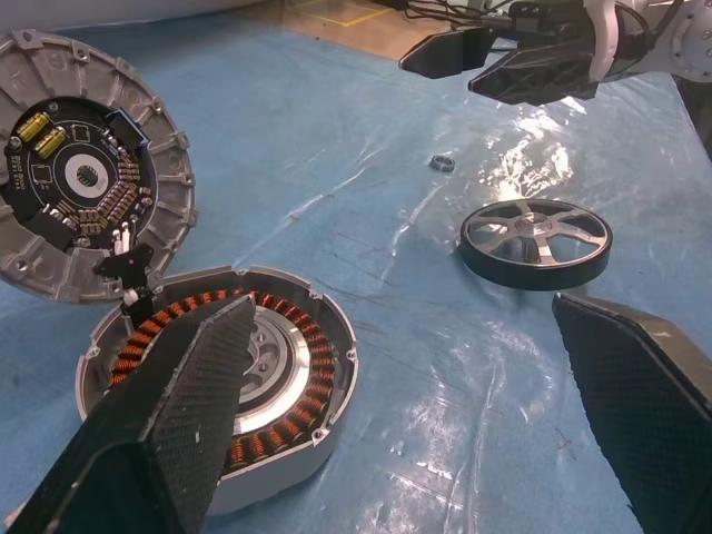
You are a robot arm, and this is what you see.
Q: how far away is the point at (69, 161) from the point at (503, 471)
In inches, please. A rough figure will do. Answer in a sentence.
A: As the crow flies, the point at (503, 471) to the point at (69, 161) is 8 inches.
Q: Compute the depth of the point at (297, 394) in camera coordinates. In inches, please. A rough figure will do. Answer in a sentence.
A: Seen from the camera, the point at (297, 394) lies at a depth of 6 inches.
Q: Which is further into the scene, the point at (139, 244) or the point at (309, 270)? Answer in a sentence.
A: Between the point at (309, 270) and the point at (139, 244), the one that lies farther from the camera is the point at (309, 270).
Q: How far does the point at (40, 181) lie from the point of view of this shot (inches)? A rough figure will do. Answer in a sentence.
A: From the lens, the point at (40, 181) is about 6 inches away.
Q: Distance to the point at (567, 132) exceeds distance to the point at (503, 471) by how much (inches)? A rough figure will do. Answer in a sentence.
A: With the point at (503, 471) set to zero depth, the point at (567, 132) sits at 11 inches.
